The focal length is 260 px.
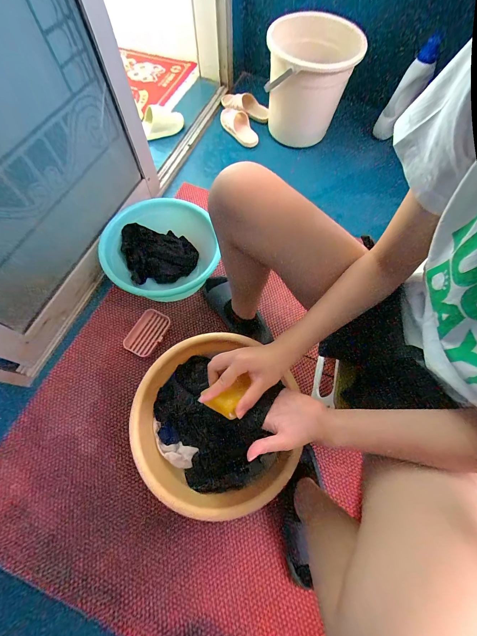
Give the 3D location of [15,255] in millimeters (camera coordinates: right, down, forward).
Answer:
(-474, -132, 551)

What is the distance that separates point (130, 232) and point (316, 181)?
825 millimetres

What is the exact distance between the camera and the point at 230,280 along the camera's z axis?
21.23 inches

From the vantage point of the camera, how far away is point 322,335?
0.387m

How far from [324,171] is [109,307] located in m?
1.013

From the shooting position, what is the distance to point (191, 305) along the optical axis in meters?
0.769

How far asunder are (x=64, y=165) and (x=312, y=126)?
3.107 ft

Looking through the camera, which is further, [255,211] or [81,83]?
[81,83]

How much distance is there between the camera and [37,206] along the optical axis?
553 millimetres

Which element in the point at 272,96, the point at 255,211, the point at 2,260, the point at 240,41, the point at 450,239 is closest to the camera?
the point at 450,239

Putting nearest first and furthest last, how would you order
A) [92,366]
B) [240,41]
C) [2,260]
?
[2,260] → [92,366] → [240,41]

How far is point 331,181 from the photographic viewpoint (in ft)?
3.708

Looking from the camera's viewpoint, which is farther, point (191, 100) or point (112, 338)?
point (191, 100)

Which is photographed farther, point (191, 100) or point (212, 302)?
point (191, 100)

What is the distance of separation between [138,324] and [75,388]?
24.8cm

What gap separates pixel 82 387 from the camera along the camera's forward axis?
2.416ft

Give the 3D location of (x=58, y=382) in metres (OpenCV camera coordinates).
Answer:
(-0.486, 0.175, 0.698)

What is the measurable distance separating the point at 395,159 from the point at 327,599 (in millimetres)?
1362

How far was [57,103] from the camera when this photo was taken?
21.54 inches

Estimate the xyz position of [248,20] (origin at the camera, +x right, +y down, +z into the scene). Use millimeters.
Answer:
(37, -1104, 970)

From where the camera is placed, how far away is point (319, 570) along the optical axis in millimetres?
328

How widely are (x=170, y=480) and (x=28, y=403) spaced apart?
1.398ft

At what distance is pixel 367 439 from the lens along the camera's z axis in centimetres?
33.3
